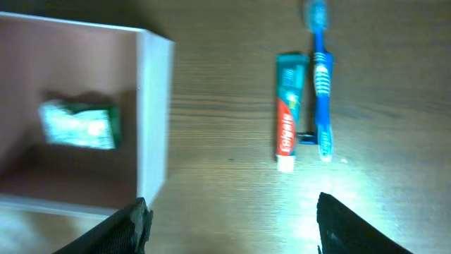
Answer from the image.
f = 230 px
Operator: Suppose the toothpaste tube were carried across to the other side of the gripper. Would the gripper then be to the right of it, as the camera sees it?
A. no B. yes
Robot: B
Operator: To back off from the toothpaste tube, should the gripper head right or left in the camera's view?
A. left B. right
Robot: A
